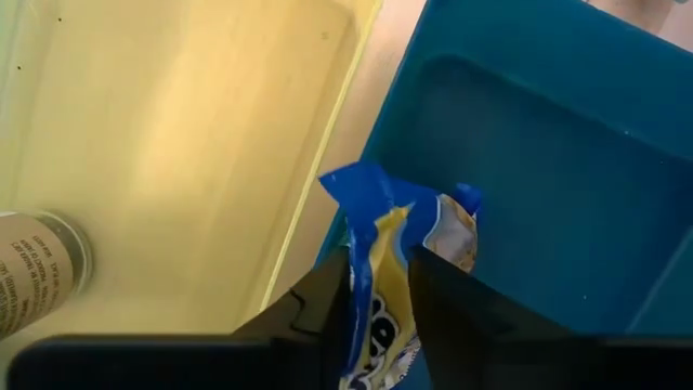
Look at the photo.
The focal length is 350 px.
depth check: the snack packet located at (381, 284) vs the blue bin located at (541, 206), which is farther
the blue bin
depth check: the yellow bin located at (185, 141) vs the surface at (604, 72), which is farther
the yellow bin located at (185, 141)
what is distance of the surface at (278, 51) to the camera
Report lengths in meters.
0.178 m
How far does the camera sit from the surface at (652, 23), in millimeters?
169 mm
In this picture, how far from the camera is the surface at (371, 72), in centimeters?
17.8 cm
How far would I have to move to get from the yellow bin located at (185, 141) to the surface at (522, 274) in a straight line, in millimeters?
197 mm
